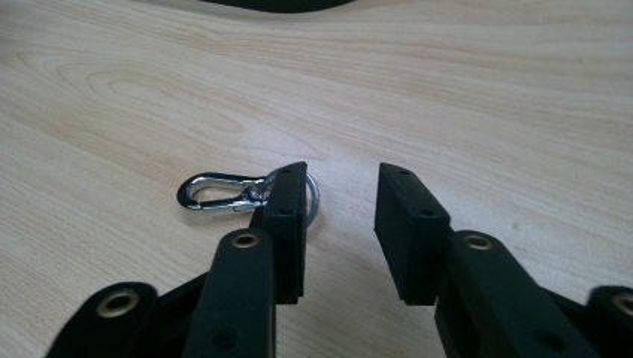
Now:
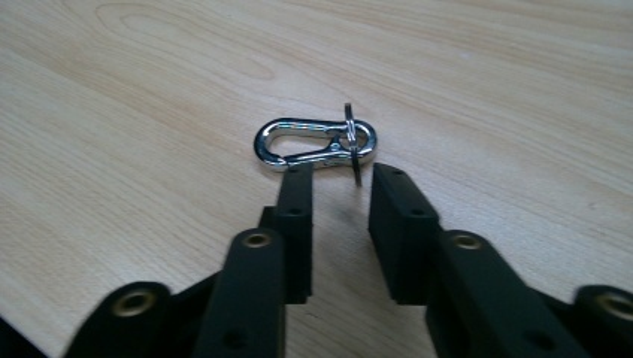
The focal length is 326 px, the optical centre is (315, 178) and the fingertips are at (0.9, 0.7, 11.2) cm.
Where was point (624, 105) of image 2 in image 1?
[540, 136]
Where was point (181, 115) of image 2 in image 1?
[161, 168]
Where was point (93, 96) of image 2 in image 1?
[84, 155]
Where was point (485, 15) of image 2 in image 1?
[423, 64]
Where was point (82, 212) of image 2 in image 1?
[73, 261]
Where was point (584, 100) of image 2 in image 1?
[507, 134]
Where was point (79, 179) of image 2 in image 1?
[71, 231]
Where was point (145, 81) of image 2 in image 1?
[130, 139]
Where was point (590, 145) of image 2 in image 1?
[513, 173]
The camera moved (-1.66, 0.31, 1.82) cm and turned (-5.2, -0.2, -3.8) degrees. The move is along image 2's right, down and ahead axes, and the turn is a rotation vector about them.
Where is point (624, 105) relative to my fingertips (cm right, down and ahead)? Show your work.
Same point in image 1: (540, 136)
Lens distortion: small
Without the rotation = (540, 136) rotated by (5.2, 0.2, 3.8) degrees = (548, 121)
Disparity in x = 548 − 624 = -76 px
Pixels from centre = 548 − 315 = 233 px
Depth = (focal length × move right − pixels from centre × move ahead) / disparity = (326 × (-1.66) − 233 × 1.82) / (-76) = (-541.16 − 424.06) / (-76) = -965.22 / (-76) = 12.7 cm
Right of the camera = (x − centre x) × depth / focal length = (624 − 315) × 12.7 / 326 = 12.0 cm
Down from the camera = (y − centre y) × depth / focal length = (105 − 178) × 12.7 / 326 = -2.8 cm
From the fingertips = (right, down, depth) − fingertips = (12.0, -2.8, 12.7) − (0.9, 0.7, 11.2) = (11.1, -3.5, 1.5) cm
Between the fingers? no
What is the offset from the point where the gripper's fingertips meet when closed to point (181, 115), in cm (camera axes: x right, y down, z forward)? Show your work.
Same point in image 1: (161, 168)
Lens distortion: small
Without the rotation = (161, 168) rotated by (5.2, 0.2, 3.8) degrees = (163, 128)
Disparity in x = 163 − 181 = -18 px
Pixels from centre = 163 − 315 = -152 px
Depth = (focal length × move right − pixels from centre × move ahead) / disparity = (326 × (-1.66) − (-152) × 1.82) / (-18) = (-541.16 − (-276.64)) / (-18) = -264.52 / (-18) = 14.7 cm
Right of the camera = (x − centre x) × depth / focal length = (181 − 315) × 14.7 / 326 = -6.0 cm
Down from the camera = (y − centre y) × depth / focal length = (115 − 178) × 14.7 / 326 = -2.8 cm
From the fingertips = (right, down, depth) − fingertips = (-6.0, -2.8, 14.7) − (0.9, 0.7, 11.2) = (-6.9, -3.5, 3.5) cm
Between the fingers? no
